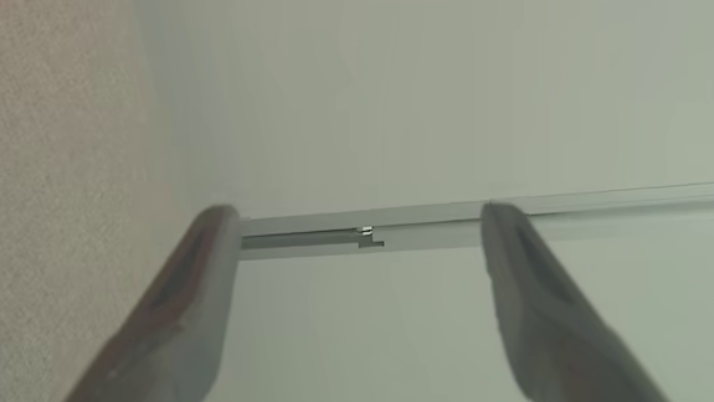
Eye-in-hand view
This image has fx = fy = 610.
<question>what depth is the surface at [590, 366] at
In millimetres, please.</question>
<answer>Maybe 73 millimetres.</answer>
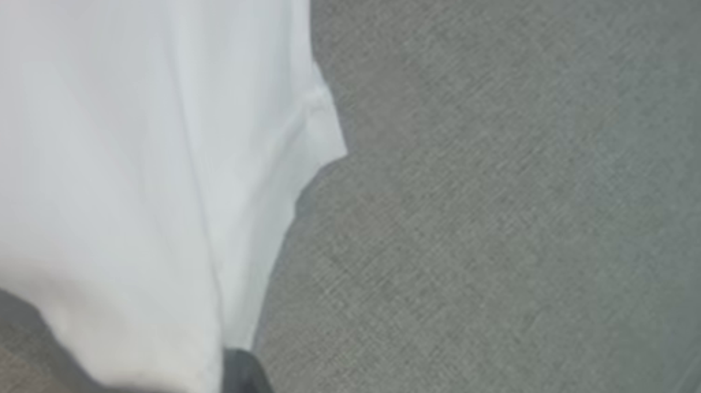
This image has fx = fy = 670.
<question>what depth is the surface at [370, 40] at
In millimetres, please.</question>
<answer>Maybe 260 millimetres.</answer>
